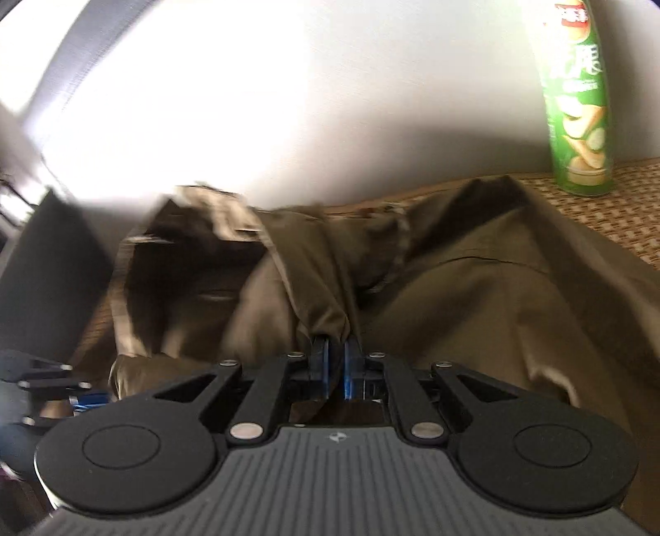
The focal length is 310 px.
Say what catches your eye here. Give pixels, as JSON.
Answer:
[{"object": "woven mat", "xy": [611, 223]}, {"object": "white wall", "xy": [289, 103]}, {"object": "green crisp tube", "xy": [580, 103]}]

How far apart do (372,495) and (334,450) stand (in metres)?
0.014

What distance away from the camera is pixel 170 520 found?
0.033 m

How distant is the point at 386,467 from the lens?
0.164 feet

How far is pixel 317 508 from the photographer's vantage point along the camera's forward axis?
0.041 m

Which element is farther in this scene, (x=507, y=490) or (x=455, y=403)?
(x=455, y=403)

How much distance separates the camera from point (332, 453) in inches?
2.12

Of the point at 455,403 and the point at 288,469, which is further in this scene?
the point at 455,403

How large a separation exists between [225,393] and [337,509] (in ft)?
0.157

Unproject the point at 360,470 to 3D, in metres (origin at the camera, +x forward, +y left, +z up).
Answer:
(0.050, -0.004, -0.035)

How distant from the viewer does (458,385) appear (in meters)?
0.077

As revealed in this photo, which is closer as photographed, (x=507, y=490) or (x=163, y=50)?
(x=507, y=490)

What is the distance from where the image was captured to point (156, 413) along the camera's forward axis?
0.196 feet

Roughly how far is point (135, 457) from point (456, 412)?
7.6 cm

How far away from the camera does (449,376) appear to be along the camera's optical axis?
0.273 feet

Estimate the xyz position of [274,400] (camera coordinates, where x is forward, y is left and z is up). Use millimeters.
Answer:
(71, 16, -29)

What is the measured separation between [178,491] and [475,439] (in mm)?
60

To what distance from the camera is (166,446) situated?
0.050 m
